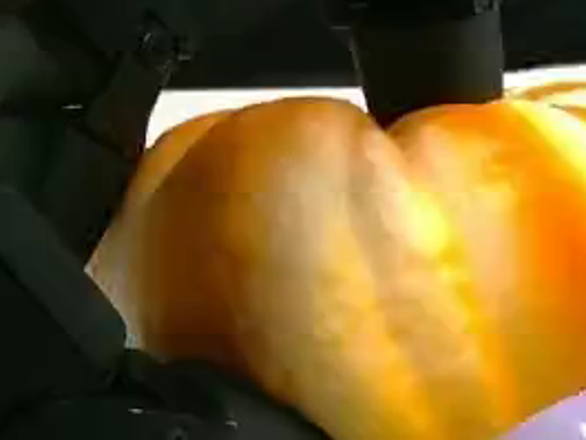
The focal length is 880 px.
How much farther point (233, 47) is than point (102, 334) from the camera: 0.65 m.
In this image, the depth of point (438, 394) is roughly 0.11 m.
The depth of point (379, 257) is 0.11 m.
